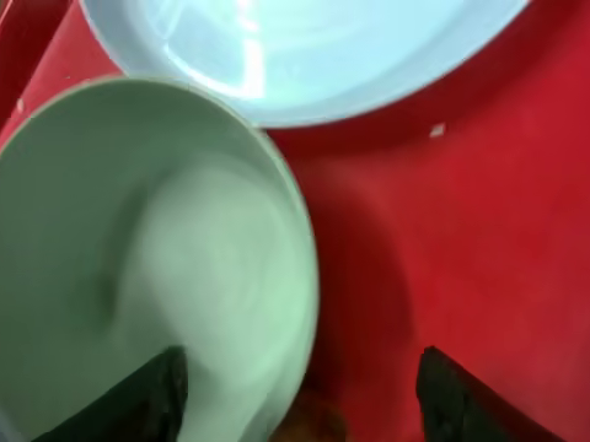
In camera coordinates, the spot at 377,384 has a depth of 13.7 centimetres.
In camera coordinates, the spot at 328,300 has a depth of 14.4 centimetres.
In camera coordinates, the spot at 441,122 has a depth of 13.6 centimetres.
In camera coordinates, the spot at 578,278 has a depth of 12.3 centimetres.
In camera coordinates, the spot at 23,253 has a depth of 13.8 centimetres.
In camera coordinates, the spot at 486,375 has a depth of 12.9 centimetres.
